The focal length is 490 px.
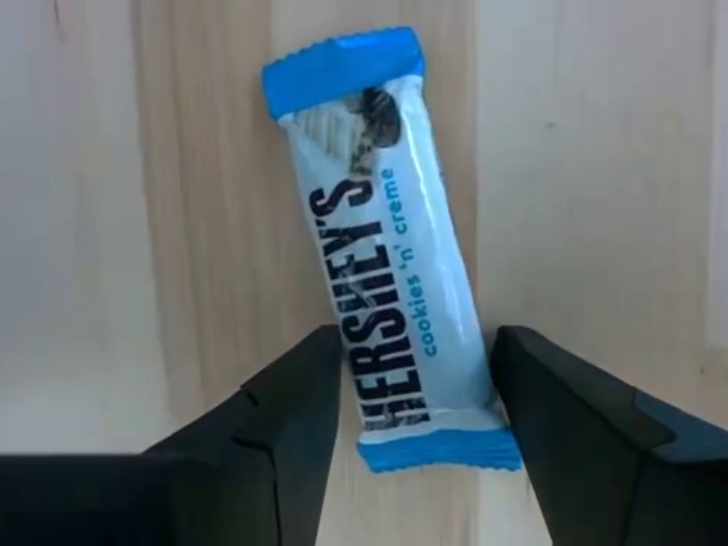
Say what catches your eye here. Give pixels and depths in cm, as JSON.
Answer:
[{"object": "blue-and-white candy bar", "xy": [382, 228], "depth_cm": 9.6}]

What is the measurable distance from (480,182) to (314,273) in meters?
0.041

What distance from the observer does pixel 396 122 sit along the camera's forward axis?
0.096 m

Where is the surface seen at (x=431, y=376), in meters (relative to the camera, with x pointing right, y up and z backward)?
(0.014, -0.021, -0.098)

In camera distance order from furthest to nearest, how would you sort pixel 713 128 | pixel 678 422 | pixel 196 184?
pixel 196 184, pixel 713 128, pixel 678 422

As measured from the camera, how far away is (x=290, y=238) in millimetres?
111

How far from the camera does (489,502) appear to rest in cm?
10.9

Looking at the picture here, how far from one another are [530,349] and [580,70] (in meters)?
0.056

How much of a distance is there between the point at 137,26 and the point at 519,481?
0.434 feet

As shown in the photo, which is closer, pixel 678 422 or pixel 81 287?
pixel 678 422

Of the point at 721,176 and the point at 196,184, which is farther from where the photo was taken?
the point at 196,184

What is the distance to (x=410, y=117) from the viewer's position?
0.314 ft

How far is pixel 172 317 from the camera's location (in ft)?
0.387

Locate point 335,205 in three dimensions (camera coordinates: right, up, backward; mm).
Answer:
(-5, 13, -98)

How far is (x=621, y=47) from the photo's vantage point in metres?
0.094

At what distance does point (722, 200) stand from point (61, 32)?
0.486 feet

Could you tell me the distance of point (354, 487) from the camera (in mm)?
114

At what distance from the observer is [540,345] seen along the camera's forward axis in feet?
0.300
